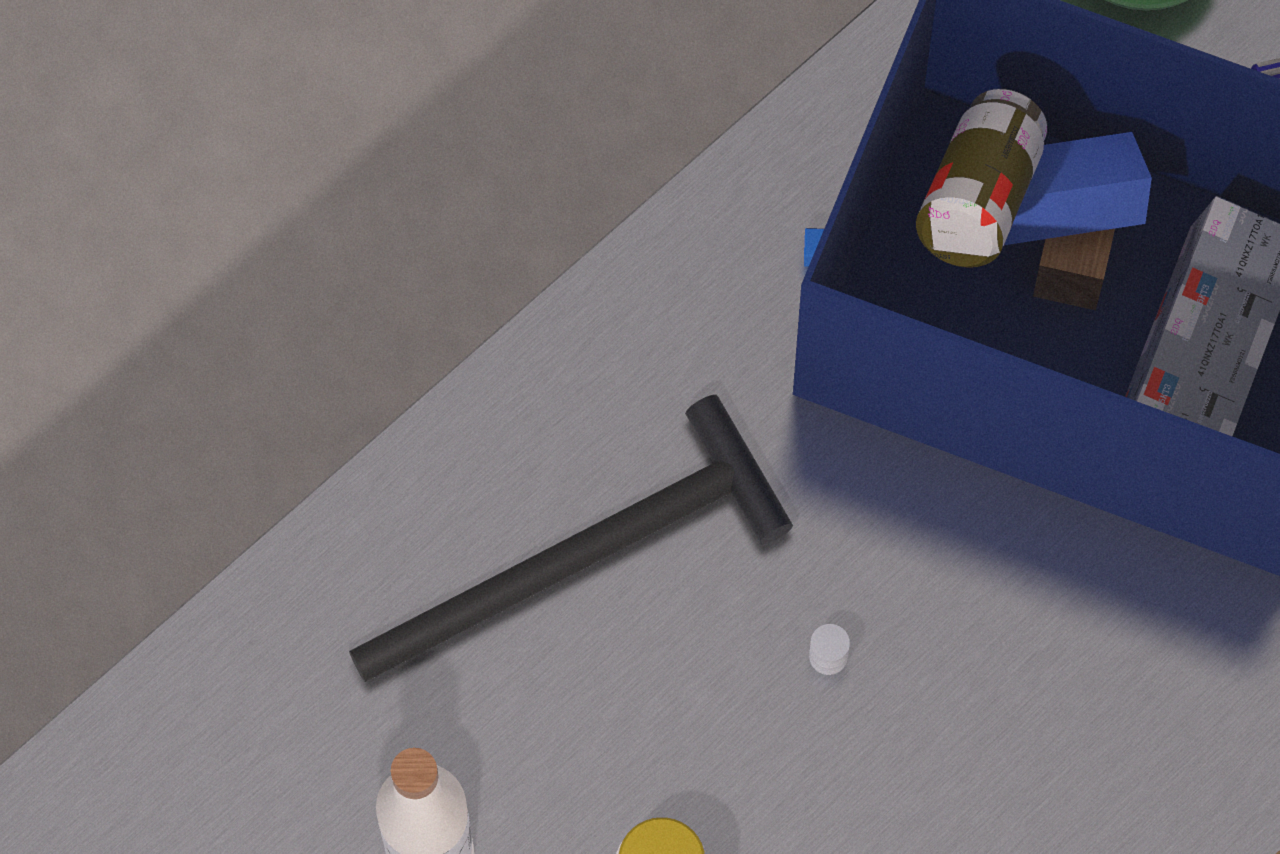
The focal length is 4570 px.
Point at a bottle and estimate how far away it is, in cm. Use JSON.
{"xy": [423, 808], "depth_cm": 297.7}
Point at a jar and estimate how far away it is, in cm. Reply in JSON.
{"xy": [982, 179], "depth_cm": 310.1}
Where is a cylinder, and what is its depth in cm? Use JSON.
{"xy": [829, 649], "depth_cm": 317.4}
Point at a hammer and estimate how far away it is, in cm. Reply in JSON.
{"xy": [597, 542], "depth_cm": 321.0}
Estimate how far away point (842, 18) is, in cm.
410.7
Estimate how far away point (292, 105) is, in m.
4.082
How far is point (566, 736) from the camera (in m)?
3.189
